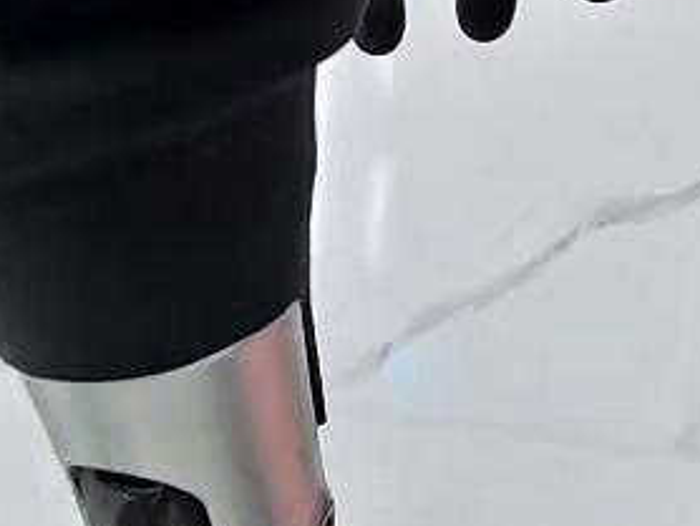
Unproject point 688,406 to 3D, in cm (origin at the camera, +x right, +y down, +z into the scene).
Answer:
(22.3, 9.4, 49.4)

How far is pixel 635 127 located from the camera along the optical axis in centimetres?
51.4

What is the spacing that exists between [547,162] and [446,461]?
0.23 meters

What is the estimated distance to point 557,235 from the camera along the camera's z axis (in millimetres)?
528

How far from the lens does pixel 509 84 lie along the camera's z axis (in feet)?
1.79

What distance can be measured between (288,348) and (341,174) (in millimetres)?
517

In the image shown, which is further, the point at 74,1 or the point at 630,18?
the point at 630,18

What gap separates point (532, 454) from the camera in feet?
1.73

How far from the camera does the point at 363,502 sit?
1.851 feet

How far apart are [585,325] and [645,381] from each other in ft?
0.17

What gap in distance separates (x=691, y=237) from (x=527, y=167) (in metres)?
0.12

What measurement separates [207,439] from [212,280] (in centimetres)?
1.6

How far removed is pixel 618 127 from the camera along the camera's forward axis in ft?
1.70

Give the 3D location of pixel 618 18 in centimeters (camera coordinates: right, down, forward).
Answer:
(18.8, -17.1, 52.2)

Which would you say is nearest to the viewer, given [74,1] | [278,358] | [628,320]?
[74,1]

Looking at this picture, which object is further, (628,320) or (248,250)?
(628,320)

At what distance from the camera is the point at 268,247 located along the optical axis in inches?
2.62

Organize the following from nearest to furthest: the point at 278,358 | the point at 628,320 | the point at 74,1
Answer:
the point at 74,1
the point at 278,358
the point at 628,320

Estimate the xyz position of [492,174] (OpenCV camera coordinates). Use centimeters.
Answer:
(10.4, -6.4, 54.6)

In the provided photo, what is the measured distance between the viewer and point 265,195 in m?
0.06

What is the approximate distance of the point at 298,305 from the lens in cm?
7.3

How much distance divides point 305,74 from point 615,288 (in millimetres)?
488

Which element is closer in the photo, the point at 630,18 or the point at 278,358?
the point at 278,358
